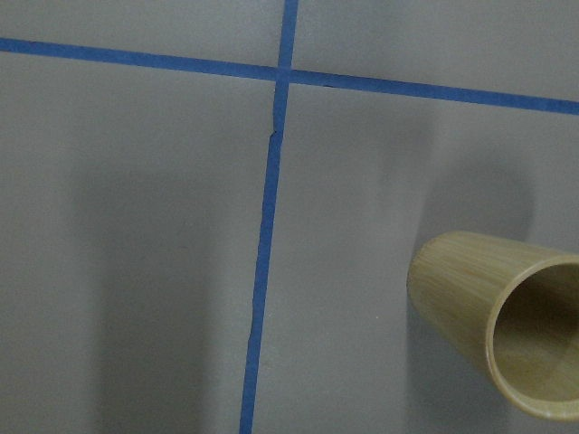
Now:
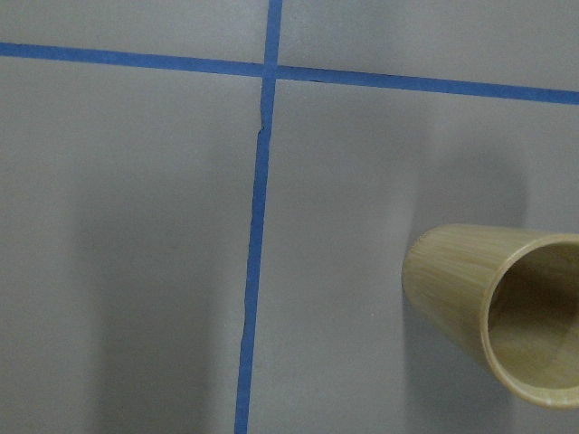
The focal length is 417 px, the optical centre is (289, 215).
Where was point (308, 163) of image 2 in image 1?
[319, 167]
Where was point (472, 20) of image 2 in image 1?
[486, 28]
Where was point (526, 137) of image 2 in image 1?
[534, 147]
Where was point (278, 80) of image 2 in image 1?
[291, 85]
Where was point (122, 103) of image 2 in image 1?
[136, 103]
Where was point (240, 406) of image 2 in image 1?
[245, 402]
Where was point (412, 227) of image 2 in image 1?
[418, 233]
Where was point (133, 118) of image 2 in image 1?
[146, 119]
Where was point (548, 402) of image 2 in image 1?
[548, 415]
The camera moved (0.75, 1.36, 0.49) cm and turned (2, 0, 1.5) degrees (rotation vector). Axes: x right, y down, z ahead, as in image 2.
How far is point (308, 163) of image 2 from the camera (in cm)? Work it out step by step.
Same point in image 1: (319, 167)
Lens distortion: small
Without the rotation = (319, 167) rotated by (-2, 0, -1.5) degrees = (318, 181)
Parallax in y = 181 - 163 = 18 px
Pixels from centre = 181 - 215 = -34 px
Depth = (focal length * move down - pixels from centre * move ahead) / parallax = (417 * 1.36 - (-34) * 0.49) / 18 = (567.12 - (-16.66)) / 18 = 583.78 / 18 = 32.4 cm
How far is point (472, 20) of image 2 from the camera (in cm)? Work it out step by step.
Same point in image 1: (486, 28)
Lens distortion: small
Without the rotation = (486, 28) rotated by (-2, 0, -1.5) degrees = (478, 40)
Parallax in y = 40 - 20 = 20 px
Pixels from centre = 40 - 215 = -175 px
Depth = (focal length * move down - pixels from centre * move ahead) / parallax = (417 * 1.36 - (-175) * 0.49) / 20 = (567.12 - (-85.75)) / 20 = 652.87 / 20 = 32.6 cm
